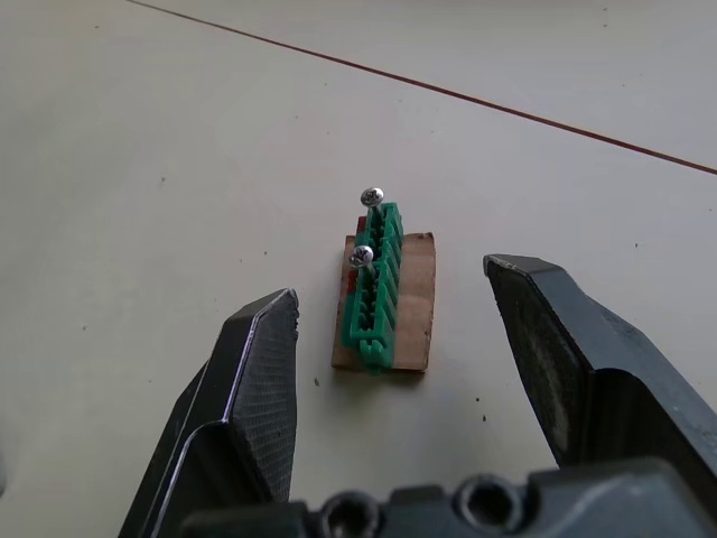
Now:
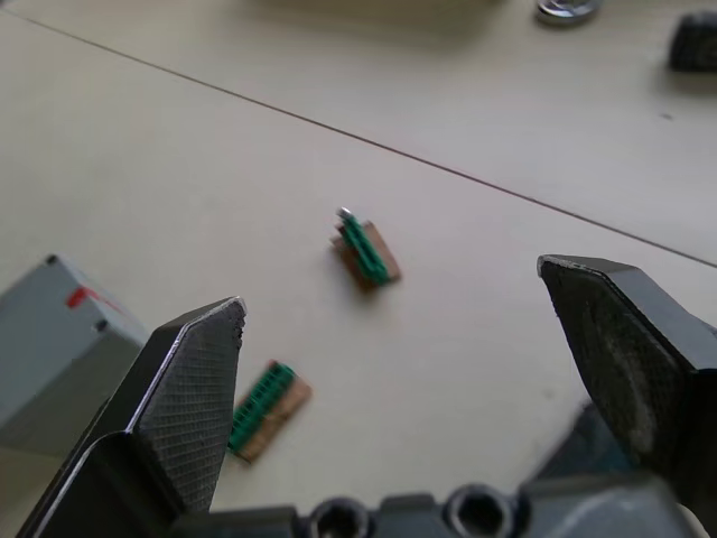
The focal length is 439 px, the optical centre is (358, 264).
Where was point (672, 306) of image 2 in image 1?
on the gripper
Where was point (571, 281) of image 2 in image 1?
on the gripper
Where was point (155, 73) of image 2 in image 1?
out of view
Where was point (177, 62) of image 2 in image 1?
out of view
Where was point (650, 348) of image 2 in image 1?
on the gripper
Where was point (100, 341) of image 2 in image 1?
out of view
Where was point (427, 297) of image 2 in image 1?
hidden
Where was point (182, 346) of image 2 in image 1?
on the gripper
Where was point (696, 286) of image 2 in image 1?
out of view
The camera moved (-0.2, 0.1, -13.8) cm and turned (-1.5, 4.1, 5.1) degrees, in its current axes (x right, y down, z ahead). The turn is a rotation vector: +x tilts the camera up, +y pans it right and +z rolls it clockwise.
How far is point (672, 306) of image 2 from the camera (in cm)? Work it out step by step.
Match in image 1: it moves with the camera, so can't triangulate
Estimated depth ≈ 6.7 cm
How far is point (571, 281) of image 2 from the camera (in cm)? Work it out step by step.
Match in image 1: it moves with the camera, so can't triangulate
Estimated depth ≈ 8.8 cm
